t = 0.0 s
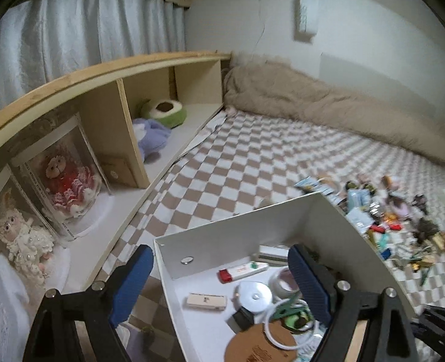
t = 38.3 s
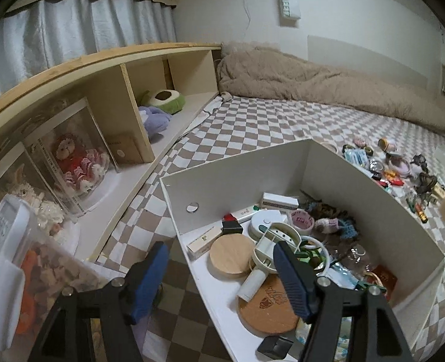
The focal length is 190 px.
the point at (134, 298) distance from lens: 6.2cm
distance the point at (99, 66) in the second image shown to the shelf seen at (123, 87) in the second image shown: 8.6cm
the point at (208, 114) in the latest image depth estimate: 70.3cm
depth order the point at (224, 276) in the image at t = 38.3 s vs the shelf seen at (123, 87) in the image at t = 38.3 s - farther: The shelf seen at (123, 87) in the image at t = 38.3 s
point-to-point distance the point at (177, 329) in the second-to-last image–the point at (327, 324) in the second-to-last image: 13.4cm
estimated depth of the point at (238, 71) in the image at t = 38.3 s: 87.6cm
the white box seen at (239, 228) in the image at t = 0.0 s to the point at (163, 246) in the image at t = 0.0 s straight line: 10.2cm
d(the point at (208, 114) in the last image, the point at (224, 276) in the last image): 61.5cm
